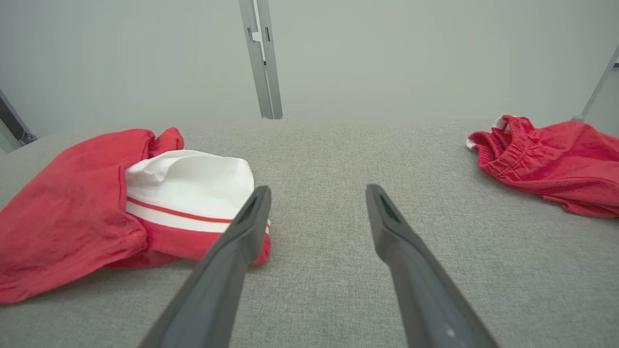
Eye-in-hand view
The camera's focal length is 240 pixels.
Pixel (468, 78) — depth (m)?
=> 0.684 m
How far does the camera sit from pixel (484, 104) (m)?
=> 0.722 m
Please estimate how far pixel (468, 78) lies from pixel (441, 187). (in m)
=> 0.609 m
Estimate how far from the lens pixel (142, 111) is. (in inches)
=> 33.2 in
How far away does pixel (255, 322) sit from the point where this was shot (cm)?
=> 16.5 cm
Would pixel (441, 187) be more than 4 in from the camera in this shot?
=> yes
